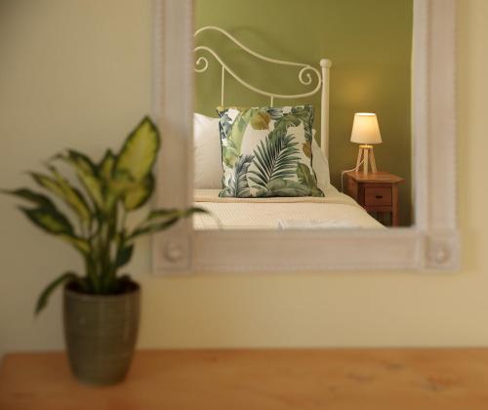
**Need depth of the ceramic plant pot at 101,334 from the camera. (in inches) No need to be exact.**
Roughly 73 in from the viewpoint.

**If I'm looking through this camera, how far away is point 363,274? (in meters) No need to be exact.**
Maybe 2.07 m.

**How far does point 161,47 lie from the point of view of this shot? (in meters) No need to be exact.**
Around 2.01 m.

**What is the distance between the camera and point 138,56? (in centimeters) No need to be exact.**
202 cm, roughly.

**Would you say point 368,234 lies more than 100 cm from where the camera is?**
Yes.

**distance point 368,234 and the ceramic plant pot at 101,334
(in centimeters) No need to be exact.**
approx 53 cm

